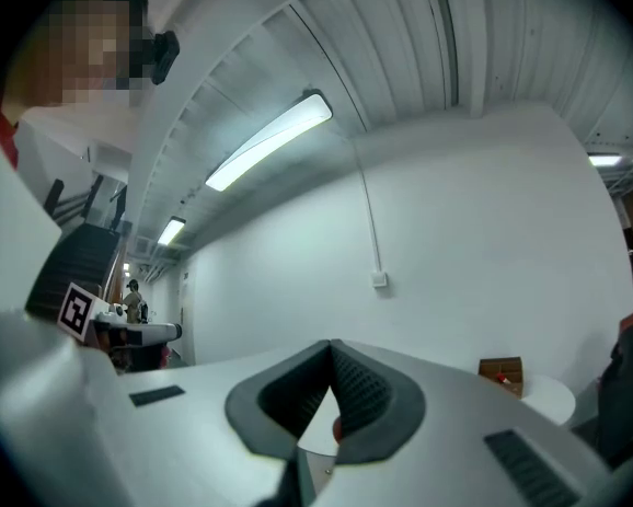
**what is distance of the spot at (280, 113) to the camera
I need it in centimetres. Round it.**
Close to 81 cm.

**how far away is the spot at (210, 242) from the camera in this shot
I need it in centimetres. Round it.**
259 cm.

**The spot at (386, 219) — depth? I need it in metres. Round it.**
The camera is 1.02 m from the spot at (386, 219).

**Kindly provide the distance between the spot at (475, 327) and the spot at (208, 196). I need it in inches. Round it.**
Looks like 121 in.

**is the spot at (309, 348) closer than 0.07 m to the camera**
no

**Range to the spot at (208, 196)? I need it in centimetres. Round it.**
Around 210 cm.

